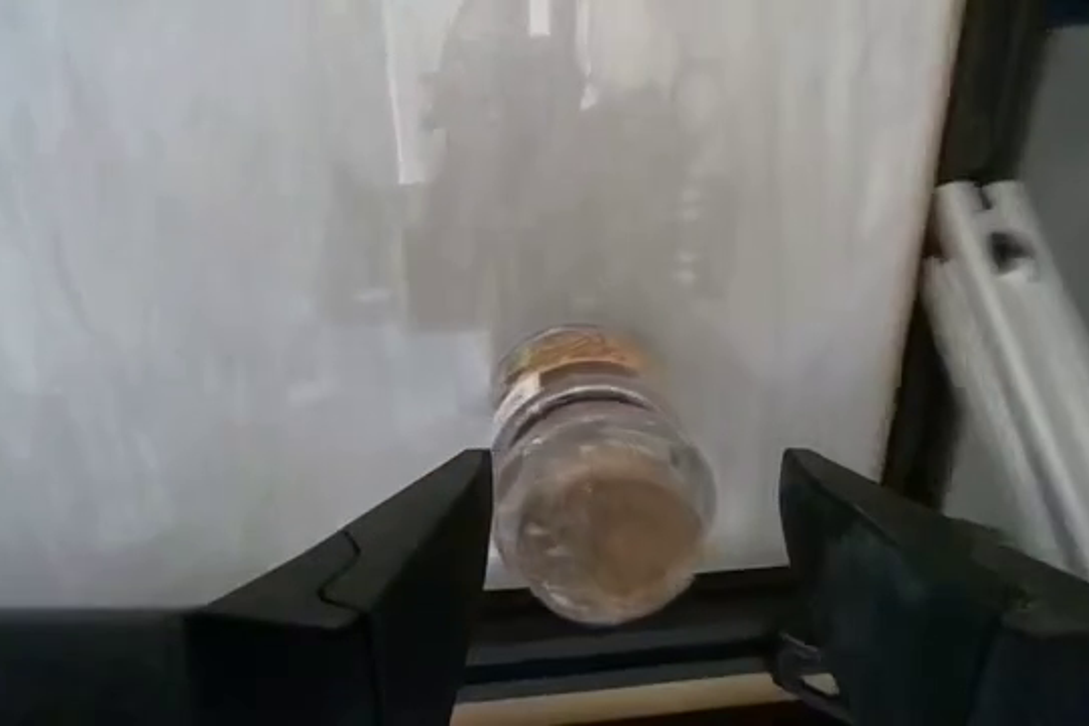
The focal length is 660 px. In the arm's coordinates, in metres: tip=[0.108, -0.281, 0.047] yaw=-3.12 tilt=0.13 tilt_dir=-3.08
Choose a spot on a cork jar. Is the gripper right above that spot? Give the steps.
Cork jar: at (599, 474)
Where the gripper would land: (643, 482)
Error right in the image ≈ -0.008 m
Error up in the image ≈ 0.003 m
Image right, in the arm's axes = (cos(yaw), sin(yaw)) = (cos(-3.12), sin(-3.12)) = (-1.000, -0.022)
Image up, in the arm's axes = (-sin(yaw), cos(yaw)) = (0.022, -1.000)
Move = error right * image right + error up * image up = -0.008 * (-1.000, -0.022) + 0.003 * (0.022, -1.000) = (0.008, -0.003) m
Goal = tip + move = (0.108, -0.281) + (0.008, -0.003) = (0.116, -0.284) m
Distance to move = sqrt(0.008^2 + (-0.003)^2) = 0.009 m
Lined up (within 0.02 m)? 0.009 < 0.02, so yes
